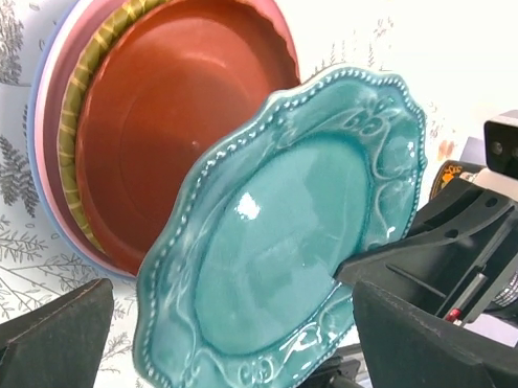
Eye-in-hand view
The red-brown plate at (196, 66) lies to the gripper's left.
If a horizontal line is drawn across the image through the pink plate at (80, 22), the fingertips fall below it.
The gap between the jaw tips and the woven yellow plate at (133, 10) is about 14.3 centimetres.
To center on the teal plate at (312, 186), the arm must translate right.
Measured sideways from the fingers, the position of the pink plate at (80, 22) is 7.0 centimetres to the left.
